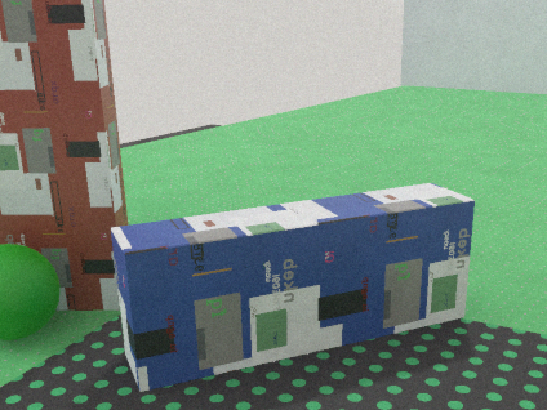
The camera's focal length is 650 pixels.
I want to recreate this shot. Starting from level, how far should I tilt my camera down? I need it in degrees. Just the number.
17
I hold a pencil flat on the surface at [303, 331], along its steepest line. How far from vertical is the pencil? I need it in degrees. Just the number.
0
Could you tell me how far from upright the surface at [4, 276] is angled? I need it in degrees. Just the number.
40
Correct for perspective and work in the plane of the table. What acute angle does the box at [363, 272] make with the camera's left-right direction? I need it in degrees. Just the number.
22
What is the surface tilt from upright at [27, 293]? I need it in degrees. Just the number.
15
